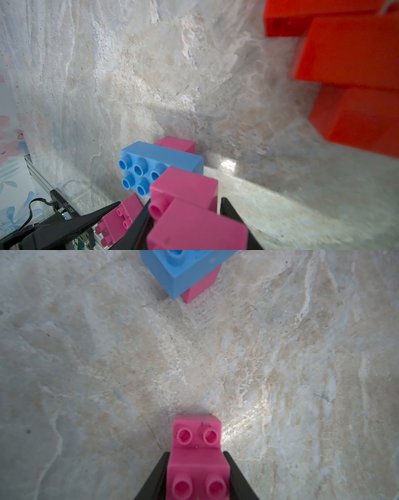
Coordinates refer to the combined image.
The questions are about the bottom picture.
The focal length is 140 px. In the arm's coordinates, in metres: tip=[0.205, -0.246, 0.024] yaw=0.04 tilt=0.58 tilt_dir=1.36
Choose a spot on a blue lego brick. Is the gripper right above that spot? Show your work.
Blue lego brick: at (183, 273)
Going straight down, the gripper lands at: (196, 456)
Error right in the picture ≈ -0.011 m
Error up in the picture ≈ 0.101 m
Picture right, in the arm's axes = (cos(yaw), sin(yaw)) = (cos(0.04), sin(0.04)) = (0.999, 0.040)
Picture up, in the arm's axes = (-sin(yaw), cos(yaw)) = (-0.040, 0.999)
Move = error right × picture right + error up × picture up = -0.011 × (0.999, 0.040) + 0.101 × (-0.040, 0.999) = (-0.015, 0.100) m
Target = tip + move = (0.205, -0.246) + (-0.015, 0.100) = (0.190, -0.146) m
Length of the move = √((-0.015)² + 0.100²) = 0.101 m
Lined up (within 0.02 m)? 0.101 ≥ 0.02, so no
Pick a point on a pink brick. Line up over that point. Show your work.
Pink brick: at (202, 286)
Going straight down, the gripper lands at: (196, 456)
Error right in the picture ≈ 0.005 m
Error up in the picture ≈ 0.117 m
Picture right, in the arm's axes = (cos(yaw), sin(yaw)) = (cos(0.04), sin(0.04)) = (0.999, 0.040)
Picture up, in the arm's axes = (-sin(yaw), cos(yaw)) = (-0.040, 0.999)
Move = error right × picture right + error up × picture up = 0.005 × (0.999, 0.040) + 0.117 × (-0.040, 0.999) = (0.000, 0.117) m
Target = tip + move = (0.205, -0.246) + (0.000, 0.117) = (0.205, -0.129) m
Length of the move = √(0.000² + 0.117²) = 0.117 m
Lined up already (within 0.02 m)? 0.117 ≥ 0.02, so no
